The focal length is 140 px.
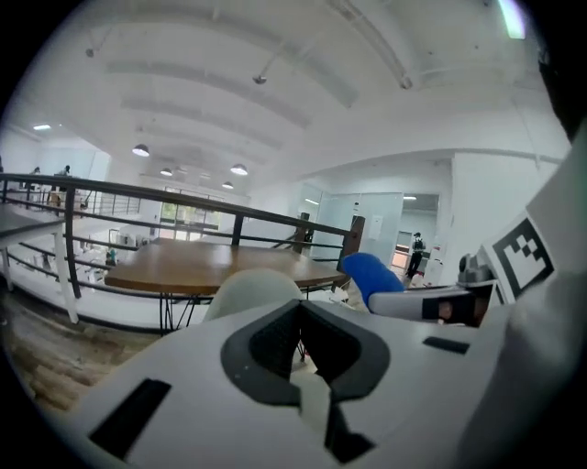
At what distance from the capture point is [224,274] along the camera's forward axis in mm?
453

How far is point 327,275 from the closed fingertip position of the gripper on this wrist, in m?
0.618

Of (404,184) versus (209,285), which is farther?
(404,184)

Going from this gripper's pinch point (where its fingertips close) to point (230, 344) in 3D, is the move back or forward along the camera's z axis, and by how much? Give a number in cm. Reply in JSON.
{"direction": "back", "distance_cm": 6.0}

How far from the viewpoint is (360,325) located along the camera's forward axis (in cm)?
6.4

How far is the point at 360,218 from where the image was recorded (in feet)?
6.230

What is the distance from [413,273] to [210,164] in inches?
296.11

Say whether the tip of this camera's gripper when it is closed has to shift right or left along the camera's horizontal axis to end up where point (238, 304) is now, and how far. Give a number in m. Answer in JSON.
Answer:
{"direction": "left", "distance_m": 0.175}

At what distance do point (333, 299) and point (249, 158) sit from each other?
17.320 feet

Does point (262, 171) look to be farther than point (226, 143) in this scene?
Yes

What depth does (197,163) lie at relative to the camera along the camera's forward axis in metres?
4.092

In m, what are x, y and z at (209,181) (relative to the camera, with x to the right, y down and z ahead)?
(-3.254, -1.991, 4.626)

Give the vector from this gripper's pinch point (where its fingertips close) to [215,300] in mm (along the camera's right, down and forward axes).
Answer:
(-225, 130, 216)

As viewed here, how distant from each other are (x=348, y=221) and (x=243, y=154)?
430.1 cm

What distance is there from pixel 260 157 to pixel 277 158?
716 mm

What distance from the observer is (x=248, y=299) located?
39.1cm

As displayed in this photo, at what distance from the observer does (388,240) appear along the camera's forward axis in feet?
10.160

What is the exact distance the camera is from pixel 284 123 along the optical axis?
3010 millimetres

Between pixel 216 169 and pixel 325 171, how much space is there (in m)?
4.202

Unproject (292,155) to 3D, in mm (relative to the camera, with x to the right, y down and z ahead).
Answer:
(-84, -2227, 3613)

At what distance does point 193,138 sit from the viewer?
3392 mm

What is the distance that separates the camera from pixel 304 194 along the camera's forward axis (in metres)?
4.376

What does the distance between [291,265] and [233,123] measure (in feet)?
13.896

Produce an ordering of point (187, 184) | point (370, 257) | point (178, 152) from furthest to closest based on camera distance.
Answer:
point (187, 184), point (178, 152), point (370, 257)

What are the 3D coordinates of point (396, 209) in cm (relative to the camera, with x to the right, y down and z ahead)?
(254.9, -62.0, 301.2)

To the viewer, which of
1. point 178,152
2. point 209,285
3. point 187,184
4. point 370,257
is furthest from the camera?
point 187,184
